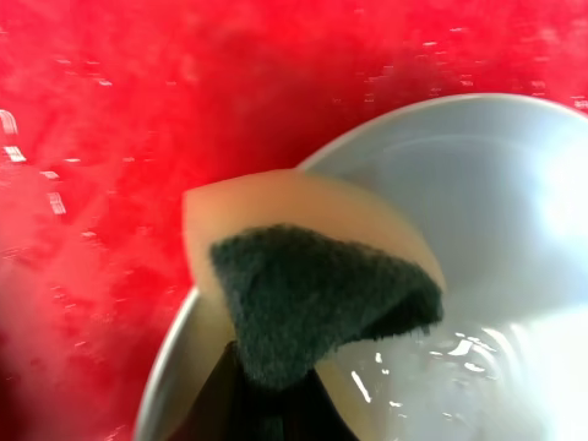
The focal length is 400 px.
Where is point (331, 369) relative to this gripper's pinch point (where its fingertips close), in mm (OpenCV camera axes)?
(18, 7, 15)

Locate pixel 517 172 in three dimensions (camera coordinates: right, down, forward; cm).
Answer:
(6.8, -1.5, 12.5)

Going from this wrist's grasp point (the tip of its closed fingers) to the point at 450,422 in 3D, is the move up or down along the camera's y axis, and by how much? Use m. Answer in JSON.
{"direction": "down", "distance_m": 0.029}

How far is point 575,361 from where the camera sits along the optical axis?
14.1 centimetres

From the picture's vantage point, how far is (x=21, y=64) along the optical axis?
8.0 centimetres

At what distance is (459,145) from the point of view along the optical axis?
11.8 cm

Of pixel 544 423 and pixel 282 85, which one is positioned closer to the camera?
pixel 282 85

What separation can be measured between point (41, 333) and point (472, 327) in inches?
4.73

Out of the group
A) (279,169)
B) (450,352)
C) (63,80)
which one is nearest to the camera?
(63,80)

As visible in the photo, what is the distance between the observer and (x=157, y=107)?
0.091 m

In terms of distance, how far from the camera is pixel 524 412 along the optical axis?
136mm

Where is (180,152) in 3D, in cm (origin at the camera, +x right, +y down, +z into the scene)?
(-2.7, -1.6, 9.4)

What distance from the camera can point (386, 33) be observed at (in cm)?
11.2

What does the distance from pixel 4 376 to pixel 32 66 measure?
68 mm

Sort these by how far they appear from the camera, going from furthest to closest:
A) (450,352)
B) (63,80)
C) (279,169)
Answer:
(450,352) > (279,169) > (63,80)

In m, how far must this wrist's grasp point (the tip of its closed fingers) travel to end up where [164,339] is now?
0.024

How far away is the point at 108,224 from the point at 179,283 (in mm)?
22

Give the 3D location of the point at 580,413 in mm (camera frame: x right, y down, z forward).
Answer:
(98, 66, 142)

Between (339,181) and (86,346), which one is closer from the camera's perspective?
(86,346)

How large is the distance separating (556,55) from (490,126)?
0.041 metres

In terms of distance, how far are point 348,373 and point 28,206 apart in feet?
0.299

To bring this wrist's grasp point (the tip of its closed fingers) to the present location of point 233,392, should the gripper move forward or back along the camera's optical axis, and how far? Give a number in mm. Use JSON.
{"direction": "back", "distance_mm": 27}

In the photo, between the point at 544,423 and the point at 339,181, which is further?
the point at 544,423

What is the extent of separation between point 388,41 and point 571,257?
3.67 inches

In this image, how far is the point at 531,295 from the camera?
0.134 m

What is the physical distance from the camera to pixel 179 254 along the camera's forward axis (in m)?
0.095

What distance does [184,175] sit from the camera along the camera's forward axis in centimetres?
9.4
